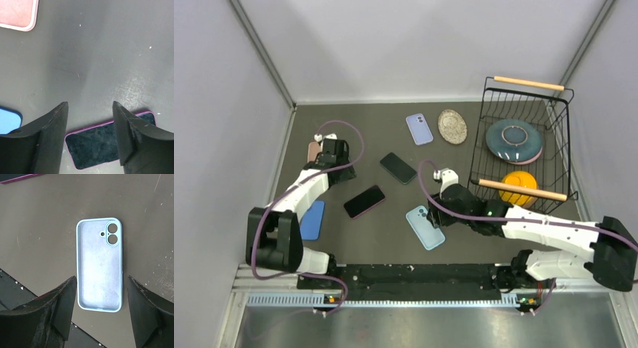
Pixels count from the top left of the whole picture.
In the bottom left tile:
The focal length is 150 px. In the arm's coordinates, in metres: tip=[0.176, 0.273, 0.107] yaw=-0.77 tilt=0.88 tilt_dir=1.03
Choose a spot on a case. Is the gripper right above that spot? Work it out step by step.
Case: pixel (99, 264)
Going straight down, the gripper lands at: (117, 270)
Offset right in the image ≈ -0.030 m
Offset up in the image ≈ 0.010 m
Image right, in the arm's axes = (cos(yaw), sin(yaw)) = (cos(-0.77), sin(-0.77)) = (0.718, -0.696)
Image up, in the arm's axes = (-sin(yaw), cos(yaw)) = (0.696, 0.718)
Move = offset right * image right + offset up * image up = -0.030 * (0.718, -0.696) + 0.010 * (0.696, 0.718) = (-0.015, 0.028) m
New position = tip + move = (0.176, 0.273) + (-0.015, 0.028) = (0.161, 0.301) m
Distance to move = sqrt((-0.015)^2 + 0.028^2) = 0.032 m
Lined up (within 0.02 m)? 0.032 >= 0.02, so no
